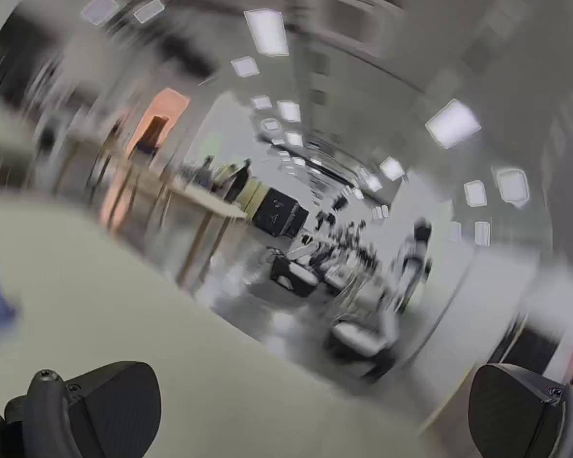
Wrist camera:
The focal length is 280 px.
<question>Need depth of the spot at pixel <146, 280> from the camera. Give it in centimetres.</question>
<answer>It's roughly 97.8 cm from the lens.</answer>
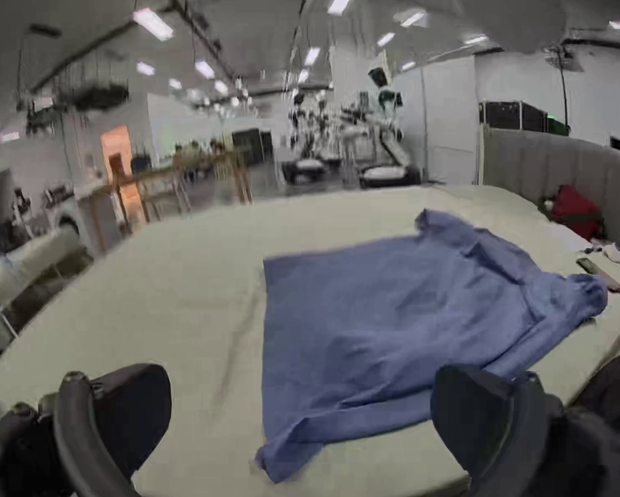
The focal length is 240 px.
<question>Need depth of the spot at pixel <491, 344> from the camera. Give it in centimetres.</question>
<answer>It's roughly 25.9 cm from the lens.</answer>
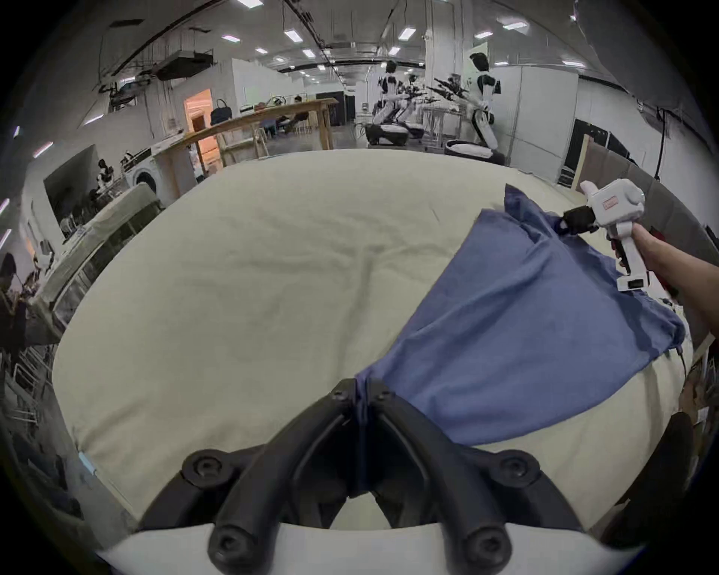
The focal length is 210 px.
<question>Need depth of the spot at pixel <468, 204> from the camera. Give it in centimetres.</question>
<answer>It's roughly 39.3 cm from the lens.</answer>
